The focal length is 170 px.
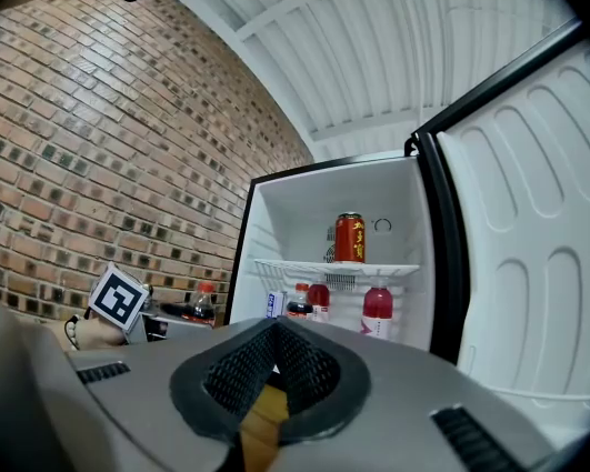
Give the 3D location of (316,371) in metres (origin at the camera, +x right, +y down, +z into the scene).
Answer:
(0.011, 0.066, 0.069)

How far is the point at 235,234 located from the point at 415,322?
0.856m

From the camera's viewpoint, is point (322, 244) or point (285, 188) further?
point (322, 244)

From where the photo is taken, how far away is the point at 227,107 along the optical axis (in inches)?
31.60

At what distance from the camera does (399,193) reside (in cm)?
36.7

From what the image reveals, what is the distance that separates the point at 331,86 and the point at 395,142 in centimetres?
109.3

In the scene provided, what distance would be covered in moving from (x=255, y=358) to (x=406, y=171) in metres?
0.388

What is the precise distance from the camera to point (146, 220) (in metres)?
0.496

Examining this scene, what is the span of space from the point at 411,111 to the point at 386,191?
6.459 ft

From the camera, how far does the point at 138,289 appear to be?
166 mm

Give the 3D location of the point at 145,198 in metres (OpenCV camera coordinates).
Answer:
(-0.564, -0.146, 0.490)

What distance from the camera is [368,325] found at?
0.311 metres

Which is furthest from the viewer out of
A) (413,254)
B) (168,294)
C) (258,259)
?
(168,294)

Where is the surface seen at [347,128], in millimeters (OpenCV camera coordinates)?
(635, -1278, 1773)

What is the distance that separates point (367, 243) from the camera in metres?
0.466

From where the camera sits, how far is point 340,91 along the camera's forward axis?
139.9 centimetres

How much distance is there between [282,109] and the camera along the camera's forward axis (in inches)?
51.38

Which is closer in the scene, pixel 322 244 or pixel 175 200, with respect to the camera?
pixel 322 244

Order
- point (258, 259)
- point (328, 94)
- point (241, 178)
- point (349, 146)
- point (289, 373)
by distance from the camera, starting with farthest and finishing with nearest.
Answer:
point (349, 146), point (328, 94), point (241, 178), point (258, 259), point (289, 373)

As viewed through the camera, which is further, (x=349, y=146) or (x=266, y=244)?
(x=349, y=146)

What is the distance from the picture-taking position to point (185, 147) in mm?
617

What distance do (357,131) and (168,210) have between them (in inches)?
79.26

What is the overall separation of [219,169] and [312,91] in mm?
1437
